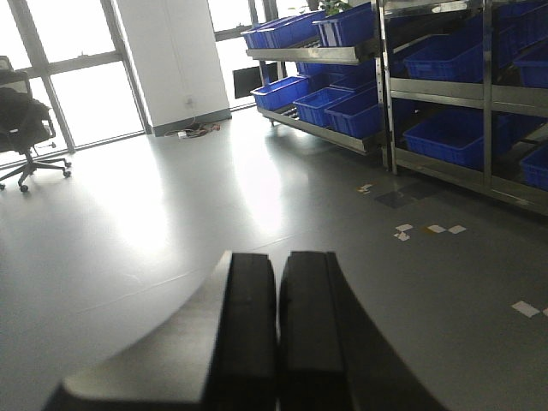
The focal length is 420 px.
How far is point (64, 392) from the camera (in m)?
0.061
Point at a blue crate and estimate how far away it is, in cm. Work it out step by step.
Location: (276, 94)
Opposite edges: (256, 103), (308, 82)
Apparent size = sqrt((308 - 256)**2 + (103 - 82)**2) = 56 px
True size ~ 50.9 cm
Depth = focal length * true size / apparent size = 420 * 50.9 / 56 = 381.8 cm
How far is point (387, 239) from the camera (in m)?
1.874
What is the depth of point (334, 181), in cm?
257.9
